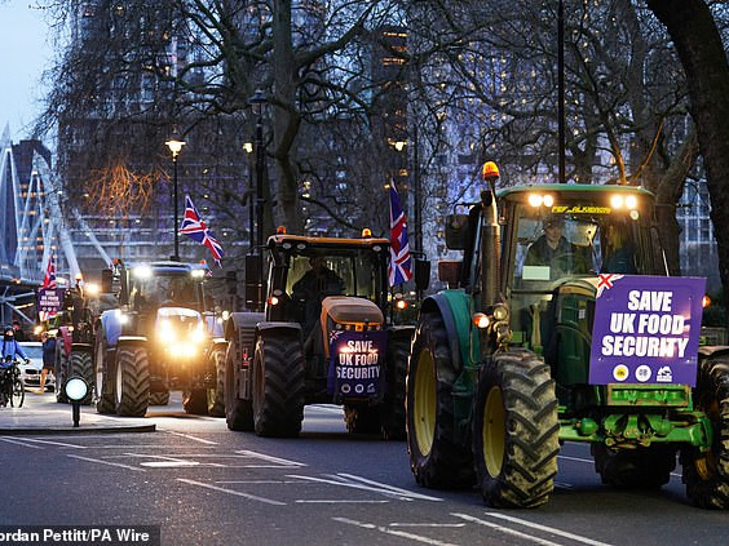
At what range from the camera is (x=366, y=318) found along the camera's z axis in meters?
24.7

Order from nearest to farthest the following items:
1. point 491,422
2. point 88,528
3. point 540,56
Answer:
point 88,528
point 491,422
point 540,56

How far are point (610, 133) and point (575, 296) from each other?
25312 mm

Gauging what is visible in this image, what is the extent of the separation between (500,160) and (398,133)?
2706mm

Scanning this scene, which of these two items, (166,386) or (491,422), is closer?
(491,422)

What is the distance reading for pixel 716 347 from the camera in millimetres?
14771

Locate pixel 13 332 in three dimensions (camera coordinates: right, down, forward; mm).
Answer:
(-8736, 1480, 42772)

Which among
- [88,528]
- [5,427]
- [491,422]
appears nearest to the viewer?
[88,528]

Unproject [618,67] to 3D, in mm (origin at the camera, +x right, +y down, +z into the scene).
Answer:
(6050, -4895, 40839)

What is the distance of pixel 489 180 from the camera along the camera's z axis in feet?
48.4

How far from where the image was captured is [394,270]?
29950 mm

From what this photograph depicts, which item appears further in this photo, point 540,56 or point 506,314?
point 540,56

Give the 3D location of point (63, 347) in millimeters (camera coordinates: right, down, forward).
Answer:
(-7382, 1842, 42202)

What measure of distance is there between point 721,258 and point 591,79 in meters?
13.7

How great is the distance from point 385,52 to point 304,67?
191 inches

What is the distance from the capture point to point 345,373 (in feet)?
79.3

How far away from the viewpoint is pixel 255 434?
82.4 ft

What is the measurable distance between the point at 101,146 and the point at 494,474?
29.4 meters

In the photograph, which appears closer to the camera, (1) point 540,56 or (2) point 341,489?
(2) point 341,489

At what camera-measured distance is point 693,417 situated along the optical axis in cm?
1450

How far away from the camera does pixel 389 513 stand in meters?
13.6

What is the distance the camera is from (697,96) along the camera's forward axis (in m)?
25.7

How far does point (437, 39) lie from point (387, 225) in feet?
38.0
